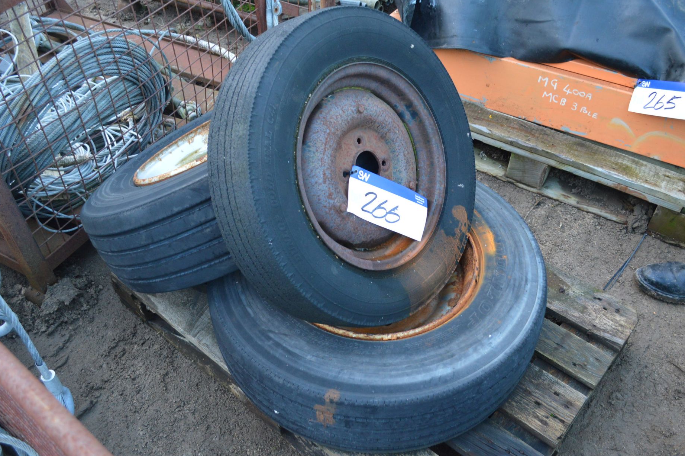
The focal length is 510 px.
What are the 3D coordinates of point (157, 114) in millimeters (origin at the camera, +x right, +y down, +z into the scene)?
(-1129, -691, 3074)

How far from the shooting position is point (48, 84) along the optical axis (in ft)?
8.35

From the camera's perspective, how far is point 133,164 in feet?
7.57

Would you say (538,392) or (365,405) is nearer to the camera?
(365,405)

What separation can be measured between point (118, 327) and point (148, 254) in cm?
88

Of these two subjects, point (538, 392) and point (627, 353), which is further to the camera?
point (627, 353)

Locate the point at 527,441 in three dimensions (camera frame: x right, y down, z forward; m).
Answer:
(0.66, 0.76, 1.80)

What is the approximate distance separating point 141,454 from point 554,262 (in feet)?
7.40

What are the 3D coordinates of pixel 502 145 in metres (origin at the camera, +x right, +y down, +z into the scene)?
(0.99, -0.51, 3.14)

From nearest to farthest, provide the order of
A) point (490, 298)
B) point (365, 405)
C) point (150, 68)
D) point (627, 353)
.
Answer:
point (365, 405), point (490, 298), point (627, 353), point (150, 68)

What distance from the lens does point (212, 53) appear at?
138 inches

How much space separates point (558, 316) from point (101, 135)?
2635 mm

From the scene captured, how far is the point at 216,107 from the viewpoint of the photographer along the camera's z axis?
1496 millimetres

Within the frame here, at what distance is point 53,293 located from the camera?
2.50m

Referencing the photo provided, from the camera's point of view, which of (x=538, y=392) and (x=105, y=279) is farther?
(x=105, y=279)

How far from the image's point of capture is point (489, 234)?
2.09 metres

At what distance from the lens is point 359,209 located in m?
1.69

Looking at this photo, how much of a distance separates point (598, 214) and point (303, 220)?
89.9 inches

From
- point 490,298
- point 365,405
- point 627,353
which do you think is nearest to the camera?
point 365,405

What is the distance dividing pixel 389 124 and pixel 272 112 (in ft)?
1.94

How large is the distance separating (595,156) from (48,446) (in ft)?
9.49

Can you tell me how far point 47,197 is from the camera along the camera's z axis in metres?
2.68

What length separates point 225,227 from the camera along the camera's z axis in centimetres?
147
